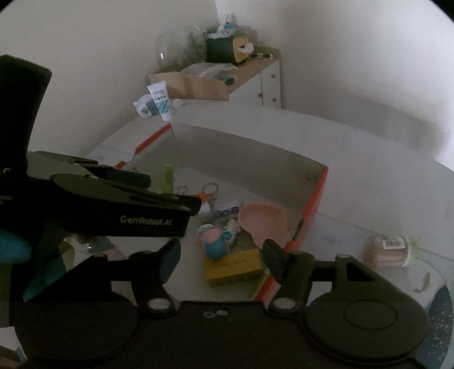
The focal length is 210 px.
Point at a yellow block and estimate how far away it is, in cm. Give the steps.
Pixel: (243, 265)
Edges: (230, 253), (236, 282)
Span in pixels = sqrt((236 - 230)**2 + (282 - 253)**2) = 30 px
True span ~ 3.7 cm
Distance from the camera = focal length * true span / span in pixels = 210 * 3.7 / 30 = 25.9 cm
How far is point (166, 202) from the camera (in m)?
0.131
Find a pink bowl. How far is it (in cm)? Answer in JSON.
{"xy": [264, 220], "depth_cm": 28.7}
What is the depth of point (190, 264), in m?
0.289
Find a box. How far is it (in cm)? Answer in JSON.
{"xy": [267, 174], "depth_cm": 31.0}
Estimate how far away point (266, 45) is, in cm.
92.2
